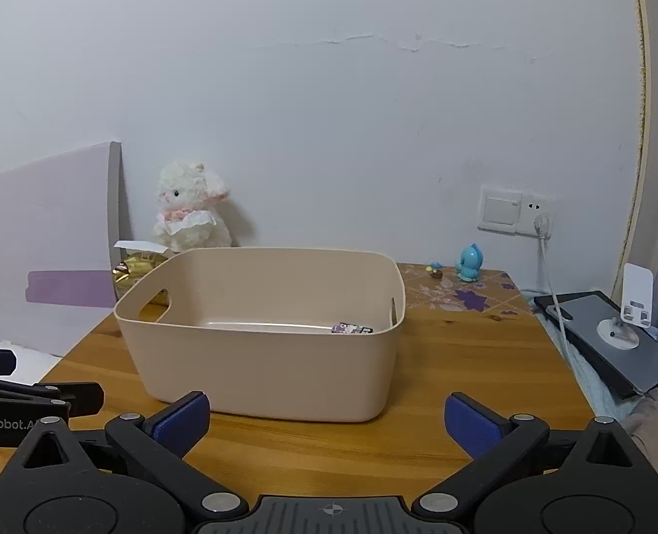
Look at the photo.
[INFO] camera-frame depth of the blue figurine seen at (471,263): 65.7 cm
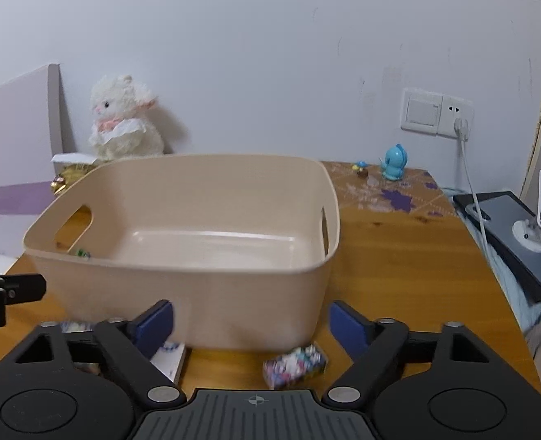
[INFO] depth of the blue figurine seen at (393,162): 54.9 cm
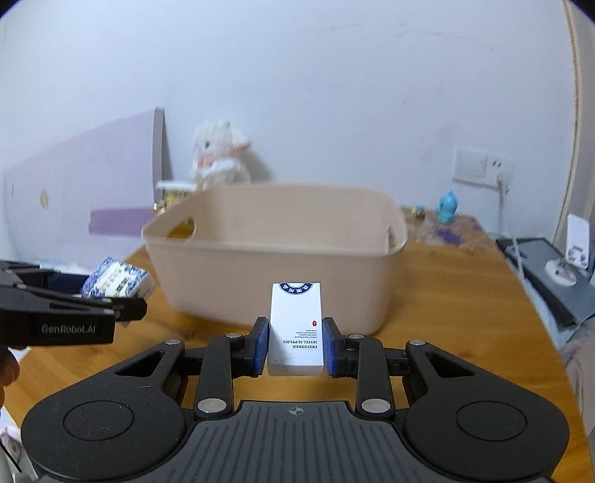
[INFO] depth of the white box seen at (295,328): 13.7 cm
